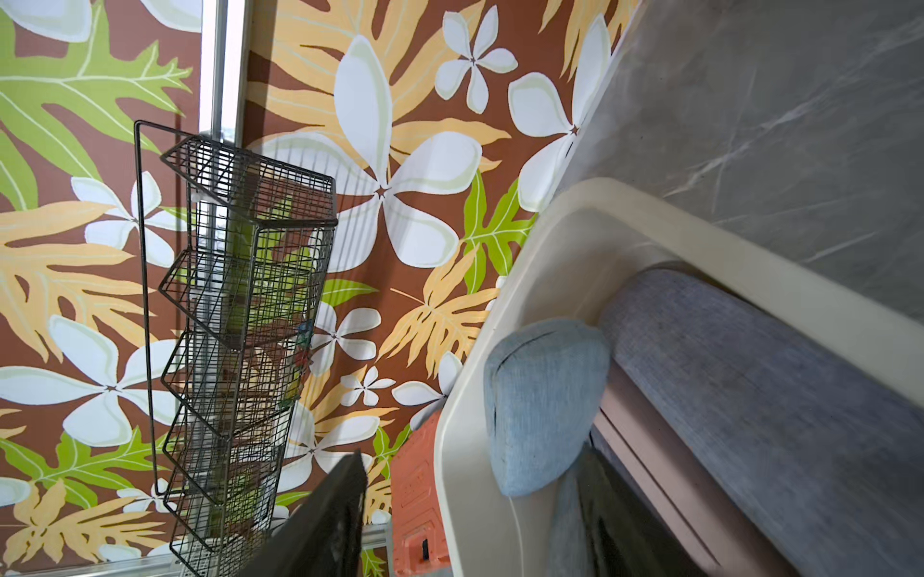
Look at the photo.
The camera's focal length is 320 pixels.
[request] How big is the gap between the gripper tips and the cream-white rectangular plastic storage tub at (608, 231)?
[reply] 137 mm.
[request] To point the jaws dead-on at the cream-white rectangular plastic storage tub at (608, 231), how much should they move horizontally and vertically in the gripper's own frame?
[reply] Right 78 mm, up 35 mm.
